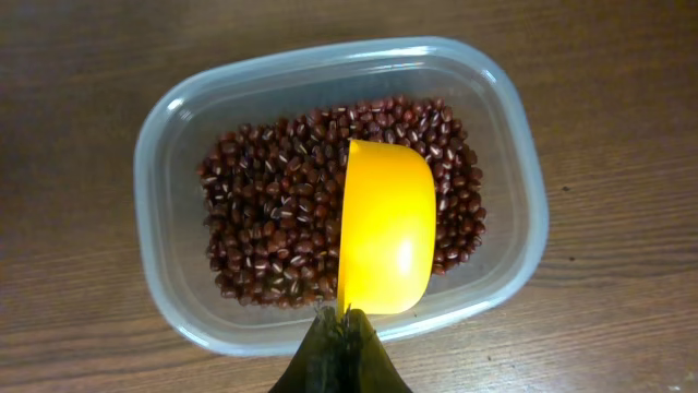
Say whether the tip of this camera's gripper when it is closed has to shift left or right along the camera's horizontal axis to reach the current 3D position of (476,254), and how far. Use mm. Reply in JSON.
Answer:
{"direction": "right", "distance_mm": 62}

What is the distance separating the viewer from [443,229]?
0.564 ft

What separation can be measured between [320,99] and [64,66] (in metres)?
0.18

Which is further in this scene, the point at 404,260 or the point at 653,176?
the point at 653,176

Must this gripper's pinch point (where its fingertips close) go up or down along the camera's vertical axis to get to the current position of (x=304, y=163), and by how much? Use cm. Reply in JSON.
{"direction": "up", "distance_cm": 5.1}

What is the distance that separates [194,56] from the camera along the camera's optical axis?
226mm

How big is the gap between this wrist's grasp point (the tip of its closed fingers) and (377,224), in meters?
0.03

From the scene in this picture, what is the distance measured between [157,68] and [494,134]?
20.6cm

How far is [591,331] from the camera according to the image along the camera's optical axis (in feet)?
0.69

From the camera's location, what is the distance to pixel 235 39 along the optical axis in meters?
0.23

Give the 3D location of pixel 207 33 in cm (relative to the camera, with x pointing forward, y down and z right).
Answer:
(22.9, -10.6, -9.0)

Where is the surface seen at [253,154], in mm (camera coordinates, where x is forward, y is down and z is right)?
(173, -20, -45)

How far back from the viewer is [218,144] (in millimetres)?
168

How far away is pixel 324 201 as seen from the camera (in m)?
0.17

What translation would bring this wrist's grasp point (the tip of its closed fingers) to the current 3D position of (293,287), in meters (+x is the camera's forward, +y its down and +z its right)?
(0.071, 0.008, -0.024)

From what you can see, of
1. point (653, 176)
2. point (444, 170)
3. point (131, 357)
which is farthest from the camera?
point (653, 176)

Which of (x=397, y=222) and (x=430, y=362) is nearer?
(x=397, y=222)

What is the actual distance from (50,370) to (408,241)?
221 mm

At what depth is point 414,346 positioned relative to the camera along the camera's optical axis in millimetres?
204

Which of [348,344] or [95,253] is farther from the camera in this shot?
[95,253]

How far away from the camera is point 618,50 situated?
9.29 inches

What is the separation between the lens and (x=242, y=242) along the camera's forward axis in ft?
0.54

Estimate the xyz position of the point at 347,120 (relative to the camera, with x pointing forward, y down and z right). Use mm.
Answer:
(177, -37, 1)

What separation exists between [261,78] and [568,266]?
0.20m

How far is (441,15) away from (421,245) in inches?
7.45

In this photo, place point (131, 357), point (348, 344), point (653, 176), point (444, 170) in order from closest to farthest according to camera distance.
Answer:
point (348, 344) → point (444, 170) → point (131, 357) → point (653, 176)

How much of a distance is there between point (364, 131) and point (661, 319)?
0.695ft
